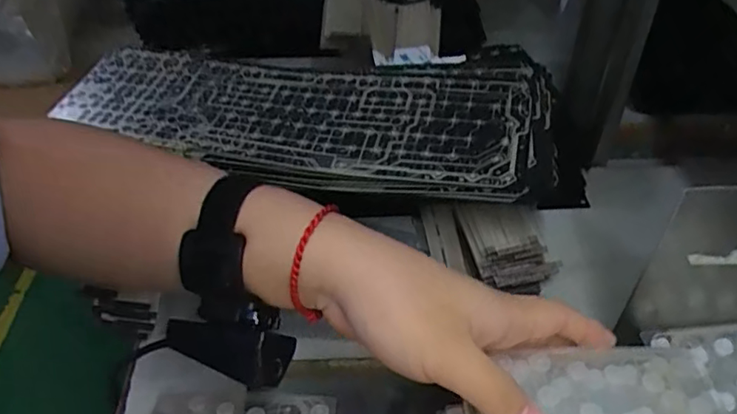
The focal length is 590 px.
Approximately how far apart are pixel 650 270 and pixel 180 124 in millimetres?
347

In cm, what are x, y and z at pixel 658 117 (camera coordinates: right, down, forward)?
(29.7, -9.1, 60.9)

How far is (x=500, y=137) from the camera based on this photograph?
440 millimetres

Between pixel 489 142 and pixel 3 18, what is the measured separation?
0.67m

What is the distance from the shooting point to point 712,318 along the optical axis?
1.307 feet

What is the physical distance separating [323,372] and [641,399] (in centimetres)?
20.9

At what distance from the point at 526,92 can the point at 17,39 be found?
674 millimetres

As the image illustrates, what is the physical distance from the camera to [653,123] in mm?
611

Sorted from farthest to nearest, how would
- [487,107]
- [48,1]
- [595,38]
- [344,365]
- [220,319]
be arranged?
[48,1] > [595,38] > [487,107] > [344,365] > [220,319]

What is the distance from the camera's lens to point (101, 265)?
0.35 metres

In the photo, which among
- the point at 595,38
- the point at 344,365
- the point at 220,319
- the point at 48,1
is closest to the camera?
the point at 220,319

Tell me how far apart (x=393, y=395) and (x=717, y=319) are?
258 millimetres

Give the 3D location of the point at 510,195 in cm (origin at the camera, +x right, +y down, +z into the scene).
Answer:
(9.8, -0.8, 40.8)

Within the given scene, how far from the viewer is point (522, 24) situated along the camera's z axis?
83.6cm

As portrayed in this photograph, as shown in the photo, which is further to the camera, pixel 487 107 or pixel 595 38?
pixel 595 38

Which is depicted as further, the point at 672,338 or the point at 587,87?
the point at 587,87

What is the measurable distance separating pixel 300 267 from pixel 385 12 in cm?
39.7

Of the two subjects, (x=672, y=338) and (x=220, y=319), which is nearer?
(x=220, y=319)

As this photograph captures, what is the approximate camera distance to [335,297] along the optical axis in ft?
0.98

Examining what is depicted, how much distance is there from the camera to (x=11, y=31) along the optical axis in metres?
0.78

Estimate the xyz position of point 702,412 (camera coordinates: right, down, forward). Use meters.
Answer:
(0.170, 0.105, 0.302)

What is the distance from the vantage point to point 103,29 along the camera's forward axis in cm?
85.2

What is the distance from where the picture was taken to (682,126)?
2.016ft
